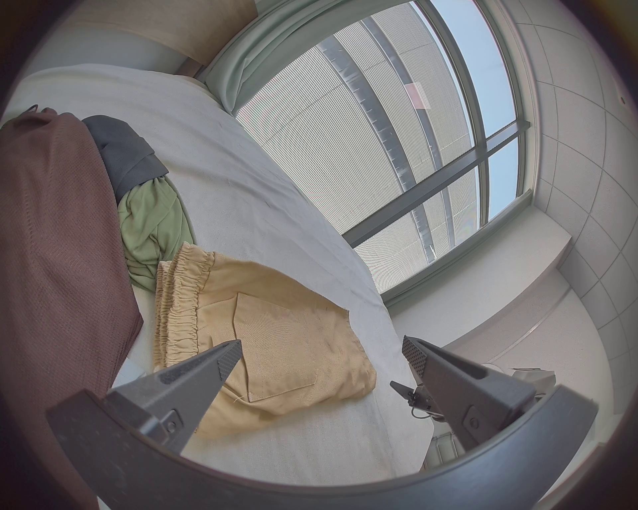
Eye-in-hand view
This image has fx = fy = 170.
Operator: What distance separates point x=424, y=136 from point x=398, y=280 (m)?
Robot: 1.60 meters
Operator: From where the camera is, is point x=227, y=336 the more distant one compared to point x=396, y=166? (Y/N)
Robot: N
Operator: How far does the camera sit from point x=424, y=136 (m)?
Robot: 1.07 meters
